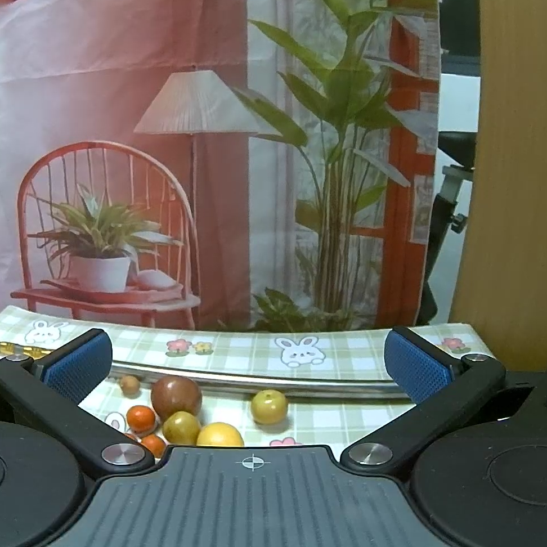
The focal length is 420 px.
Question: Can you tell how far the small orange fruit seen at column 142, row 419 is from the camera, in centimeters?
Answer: It's roughly 47.6 centimeters from the lens.

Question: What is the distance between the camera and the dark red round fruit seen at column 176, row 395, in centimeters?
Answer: Close to 48.7 centimeters.

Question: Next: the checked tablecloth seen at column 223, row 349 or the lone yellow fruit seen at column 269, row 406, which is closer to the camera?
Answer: The lone yellow fruit is closest.

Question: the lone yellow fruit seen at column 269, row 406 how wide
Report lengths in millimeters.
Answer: The lone yellow fruit seen at column 269, row 406: about 47 millimeters.

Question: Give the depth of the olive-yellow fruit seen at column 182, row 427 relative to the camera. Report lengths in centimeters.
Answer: Close to 44.9 centimeters.

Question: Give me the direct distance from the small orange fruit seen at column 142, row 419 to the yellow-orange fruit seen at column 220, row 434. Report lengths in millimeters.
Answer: About 112 millimeters, straight-line.

